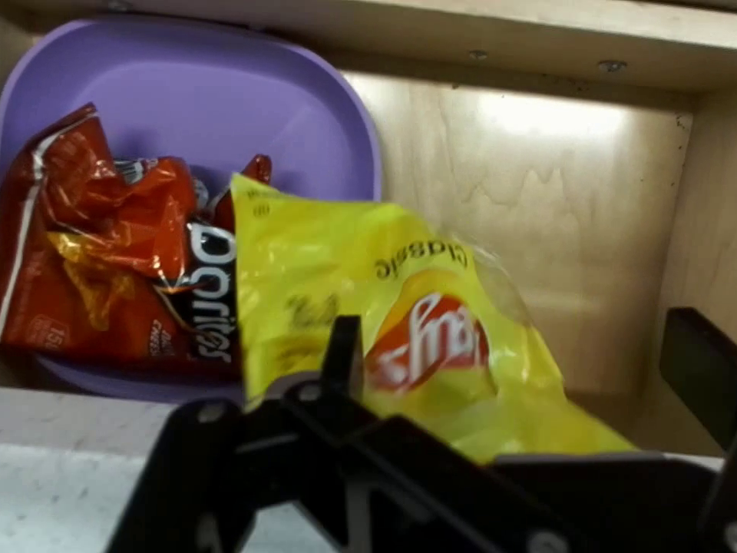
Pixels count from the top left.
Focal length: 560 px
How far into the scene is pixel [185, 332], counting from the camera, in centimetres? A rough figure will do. It's 26 centimetres away.
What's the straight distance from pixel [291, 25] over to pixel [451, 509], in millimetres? Looks like 235 millimetres.
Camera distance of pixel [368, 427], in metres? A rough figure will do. Depth: 0.10 metres.
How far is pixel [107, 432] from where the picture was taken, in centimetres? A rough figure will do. I'd say 17 centimetres.
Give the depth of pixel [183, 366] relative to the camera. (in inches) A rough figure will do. The camera is 11 inches from pixel [183, 366].
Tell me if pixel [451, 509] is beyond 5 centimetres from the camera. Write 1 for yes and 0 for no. 1
